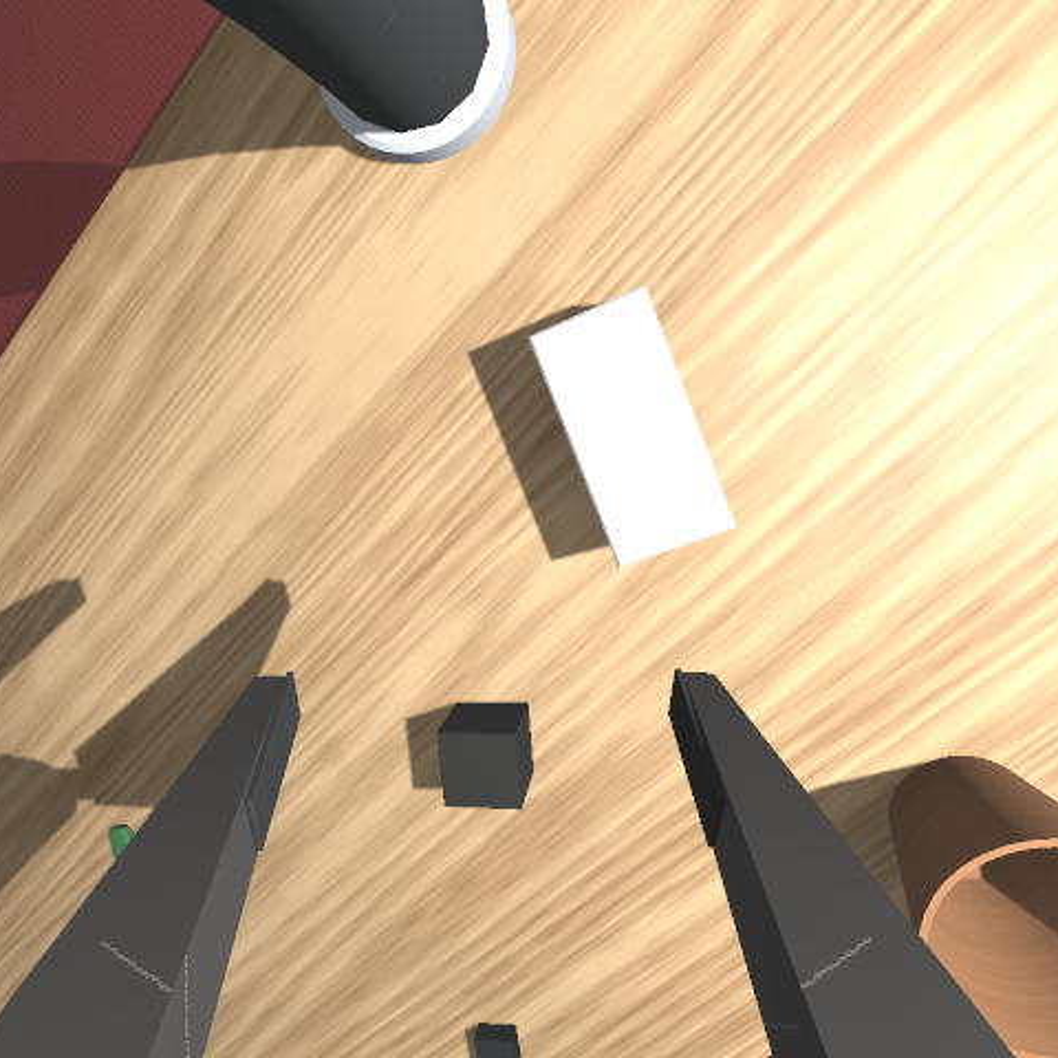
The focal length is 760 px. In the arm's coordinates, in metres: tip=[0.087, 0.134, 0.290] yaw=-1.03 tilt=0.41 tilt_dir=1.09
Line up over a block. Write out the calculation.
Block: pixel (631, 428)
Spot straight below the gripper: (594, 499)
Gap right in the image: about 0.019 m
Gap up in the image: about 0.038 m
Image right, in the arm's axes = (cos(yaw), sin(yaw)) = (cos(-1.03), sin(-1.03)) = (0.515, -0.857)
Image up, in the arm's axes = (-sin(yaw), cos(yaw)) = (0.857, 0.515)
Move = gap right * image right + gap up * image up = 0.019 * (0.515, -0.857) + 0.038 * (0.857, 0.515) = (0.042, 0.003) m
Target = tip + move = (0.087, 0.134) + (0.042, 0.003) = (0.129, 0.137) m
Distance to move = sqrt(0.042^2 + 0.003^2) = 0.042 m
Lined up to begin with (within 0.02 m)? 0.042 >= 0.02, so no
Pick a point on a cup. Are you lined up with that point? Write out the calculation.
Cup: pixel (1039, 913)
Spot straight below the gripper: (594, 499)
Gap right in the image: about 0.194 m
Gap up in the image: about -0.170 m
Image right, in the arm's axes = (cos(yaw), sin(yaw)) = (cos(-1.03), sin(-1.03)) = (0.515, -0.857)
Image up, in the arm's axes = (-sin(yaw), cos(yaw)) = (0.857, 0.515)
Move = gap right * image right + gap up * image up = 0.194 * (0.515, -0.857) + (-0.170) * (0.857, 0.515) = (-0.046, -0.254) m
Target = tip + move = (0.087, 0.134) + (-0.046, -0.254) = (0.041, -0.120) m
Distance to move = sqrt((-0.046)^2 + (-0.254)^2) = 0.258 m
Lined up (within 0.02 m)? 0.258 >= 0.02, so no
